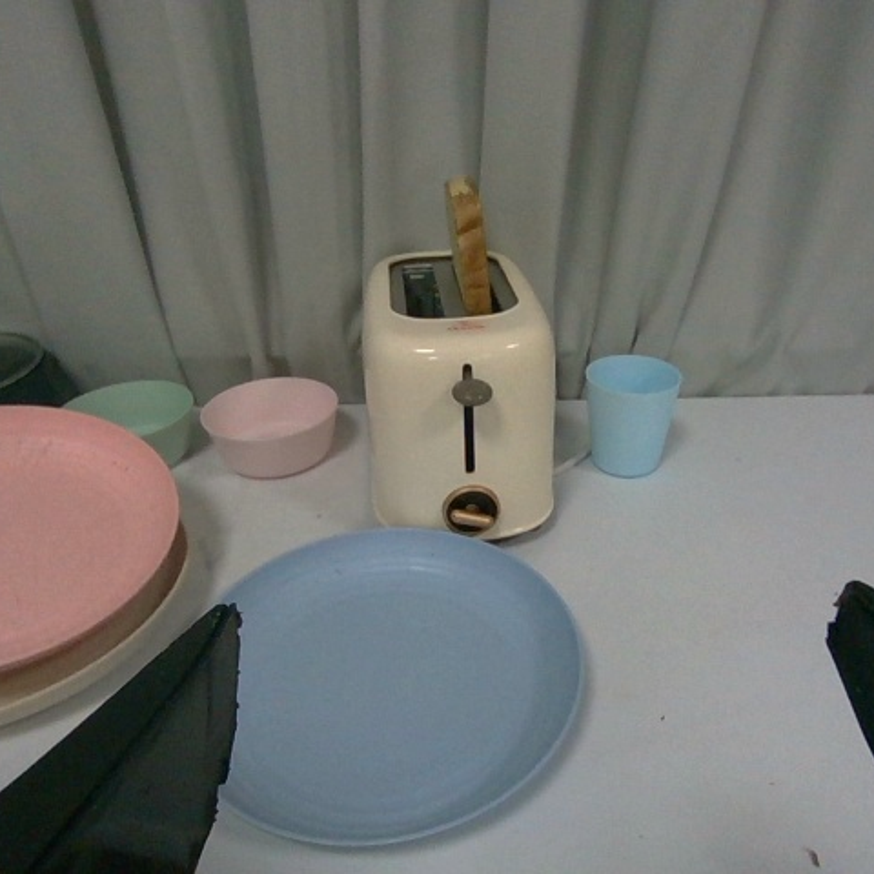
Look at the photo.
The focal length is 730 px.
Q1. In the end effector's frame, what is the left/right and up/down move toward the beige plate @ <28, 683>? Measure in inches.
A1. Slide 10 inches to the left and 10 inches down.

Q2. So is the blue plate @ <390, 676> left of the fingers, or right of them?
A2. I'm going with left.

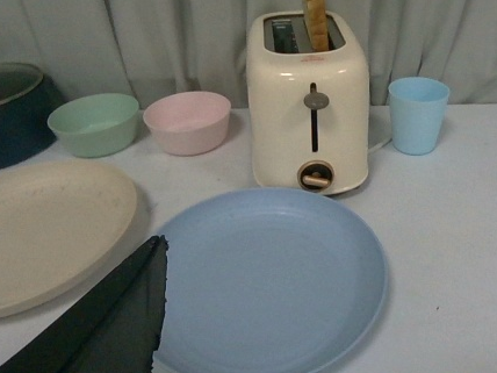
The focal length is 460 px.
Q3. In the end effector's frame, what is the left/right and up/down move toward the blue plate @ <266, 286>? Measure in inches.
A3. Slide 2 inches to the left and 10 inches down.

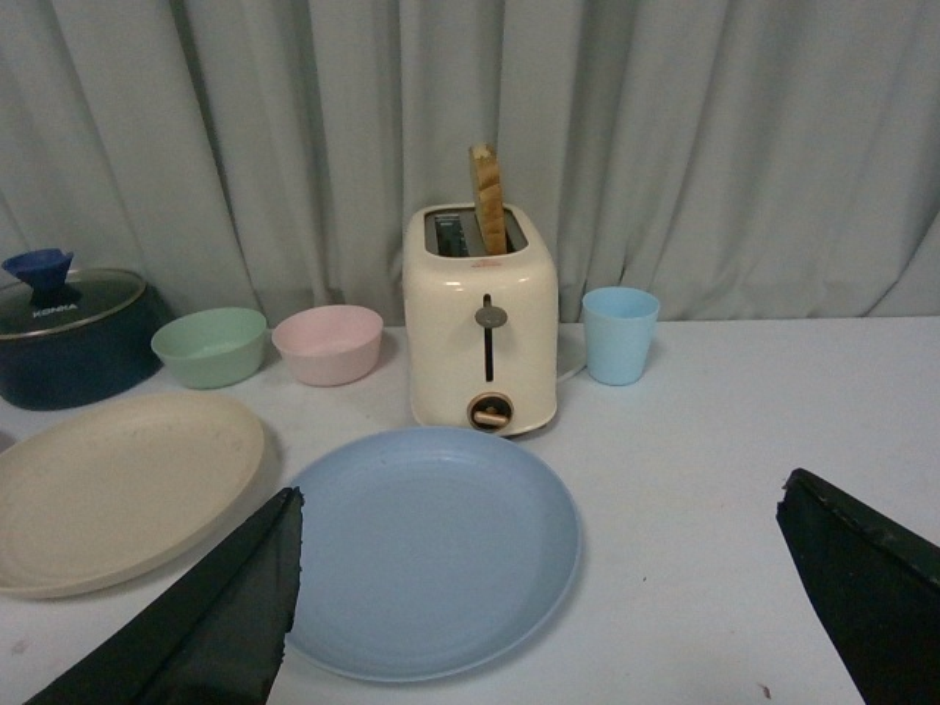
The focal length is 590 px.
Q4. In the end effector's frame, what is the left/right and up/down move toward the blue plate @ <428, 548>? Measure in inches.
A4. Slide 2 inches to the left and 10 inches down.

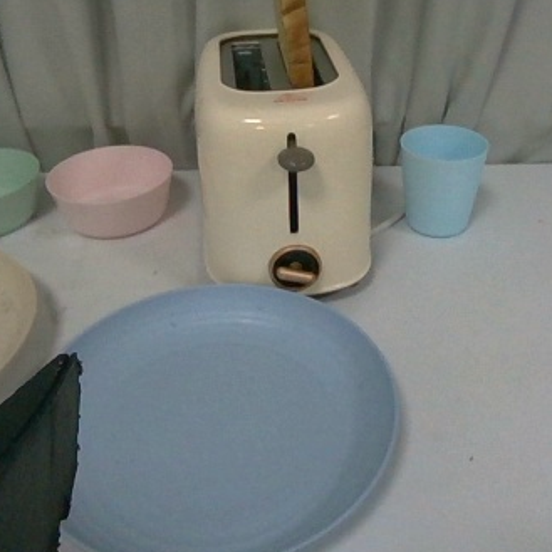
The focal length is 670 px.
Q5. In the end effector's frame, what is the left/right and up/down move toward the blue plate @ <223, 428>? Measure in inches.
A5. Slide 2 inches to the left and 10 inches down.

